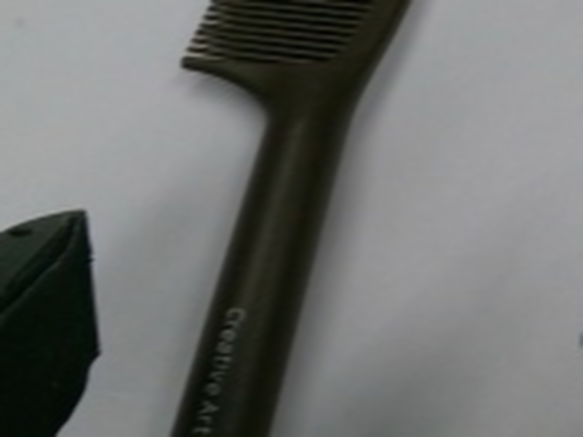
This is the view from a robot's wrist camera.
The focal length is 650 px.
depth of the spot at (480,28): 167 mm
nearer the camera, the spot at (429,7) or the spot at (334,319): the spot at (334,319)
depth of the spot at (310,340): 142 mm
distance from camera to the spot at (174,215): 155 mm
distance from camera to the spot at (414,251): 147 mm
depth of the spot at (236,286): 130 mm
